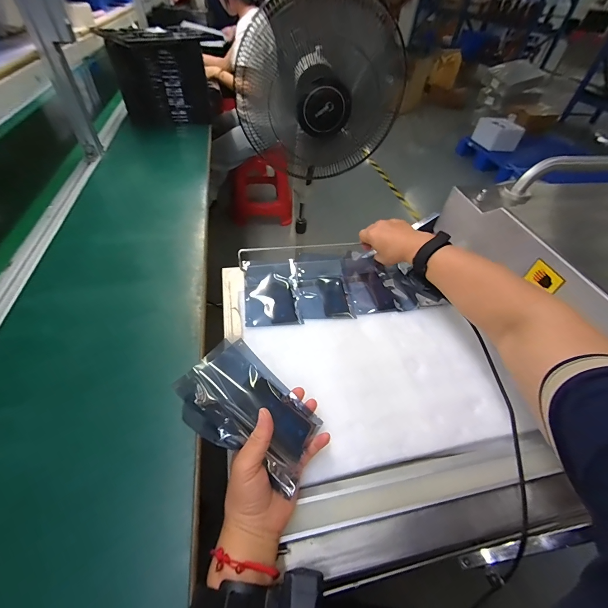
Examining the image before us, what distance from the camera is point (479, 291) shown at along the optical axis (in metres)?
0.382

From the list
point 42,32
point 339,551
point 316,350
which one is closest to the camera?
point 339,551

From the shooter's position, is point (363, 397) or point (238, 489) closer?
point (238, 489)

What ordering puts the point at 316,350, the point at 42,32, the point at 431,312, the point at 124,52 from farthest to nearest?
the point at 124,52 > the point at 42,32 > the point at 431,312 > the point at 316,350

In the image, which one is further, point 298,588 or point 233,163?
point 233,163

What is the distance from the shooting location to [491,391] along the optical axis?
0.443 meters

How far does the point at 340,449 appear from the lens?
0.374 metres

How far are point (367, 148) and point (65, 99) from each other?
0.783 metres

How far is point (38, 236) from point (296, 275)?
0.502 m

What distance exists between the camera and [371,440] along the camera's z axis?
0.386 m

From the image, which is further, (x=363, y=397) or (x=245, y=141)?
(x=245, y=141)

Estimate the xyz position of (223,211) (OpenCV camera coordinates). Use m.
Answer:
(-0.507, -0.584, 1.902)

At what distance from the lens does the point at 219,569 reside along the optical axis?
0.828ft

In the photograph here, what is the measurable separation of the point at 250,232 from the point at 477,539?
72.02 inches

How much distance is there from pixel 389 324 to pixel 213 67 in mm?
1473

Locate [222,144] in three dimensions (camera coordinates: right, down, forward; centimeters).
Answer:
(-41.4, -80.7, 152.1)

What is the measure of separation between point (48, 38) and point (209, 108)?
21.35 inches

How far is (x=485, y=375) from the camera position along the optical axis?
46.0 centimetres

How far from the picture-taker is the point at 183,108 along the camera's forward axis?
106.3cm

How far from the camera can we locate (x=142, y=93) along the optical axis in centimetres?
96.9

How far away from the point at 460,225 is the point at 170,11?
2492mm

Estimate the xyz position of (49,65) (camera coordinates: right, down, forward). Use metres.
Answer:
(-0.572, -0.535, 0.675)

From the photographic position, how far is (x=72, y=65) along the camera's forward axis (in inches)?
59.54
